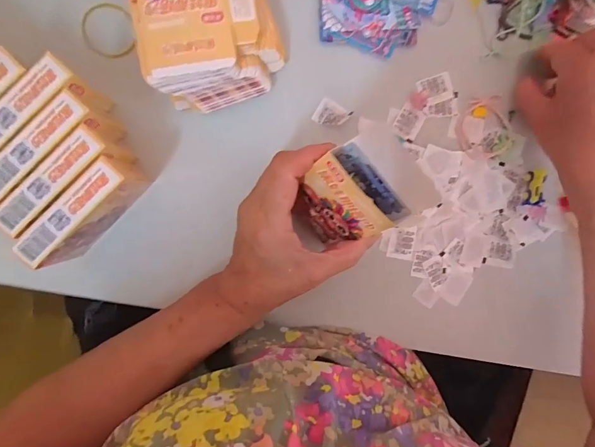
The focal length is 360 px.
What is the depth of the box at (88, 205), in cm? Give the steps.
Endpoints: (29, 266), (133, 163)
True span ≈ 10.9 cm
Apparent span = √((133 - 29)² + (266 - 163)²) = 146 px
Distance from the camera = focal length · true span / apparent span = 360 · 10.9 / 146 = 26.9 cm
